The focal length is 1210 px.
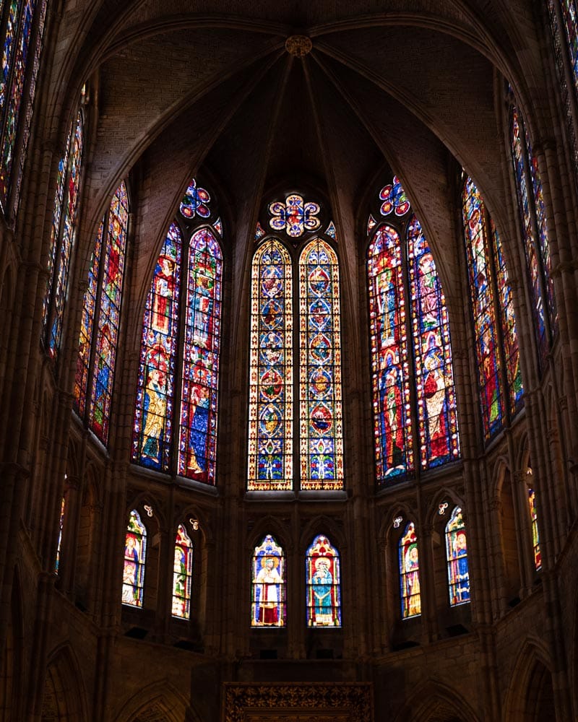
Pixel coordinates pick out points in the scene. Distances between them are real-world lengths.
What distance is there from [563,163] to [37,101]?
834cm

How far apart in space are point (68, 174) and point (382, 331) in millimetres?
7673

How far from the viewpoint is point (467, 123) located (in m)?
23.6

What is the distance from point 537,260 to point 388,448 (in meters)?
5.69

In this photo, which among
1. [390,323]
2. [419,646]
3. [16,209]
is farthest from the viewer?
[390,323]

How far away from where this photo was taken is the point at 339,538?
23.4 metres

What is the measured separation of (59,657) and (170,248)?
977 cm

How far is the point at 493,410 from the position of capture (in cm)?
2228

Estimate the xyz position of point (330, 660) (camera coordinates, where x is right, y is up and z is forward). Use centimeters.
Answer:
(76, -547, 2197)

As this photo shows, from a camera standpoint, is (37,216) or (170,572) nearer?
(37,216)

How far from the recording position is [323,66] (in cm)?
2505

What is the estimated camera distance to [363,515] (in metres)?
23.3

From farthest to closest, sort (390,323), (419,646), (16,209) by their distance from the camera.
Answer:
1. (390,323)
2. (419,646)
3. (16,209)

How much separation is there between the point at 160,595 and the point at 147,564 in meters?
0.67

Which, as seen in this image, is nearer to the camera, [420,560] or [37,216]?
[37,216]

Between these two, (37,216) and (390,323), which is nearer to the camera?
(37,216)

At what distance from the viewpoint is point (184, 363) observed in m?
24.9

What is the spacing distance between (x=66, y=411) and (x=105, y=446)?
7.84 feet

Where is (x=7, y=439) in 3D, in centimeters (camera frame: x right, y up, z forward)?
(-382, -107, 1638)

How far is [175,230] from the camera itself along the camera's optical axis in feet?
85.9

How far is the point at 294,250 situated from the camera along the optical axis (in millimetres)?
26891

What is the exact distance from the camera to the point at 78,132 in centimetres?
2267

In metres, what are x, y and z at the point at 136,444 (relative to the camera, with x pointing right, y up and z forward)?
(-2.95, -1.61, 23.30)
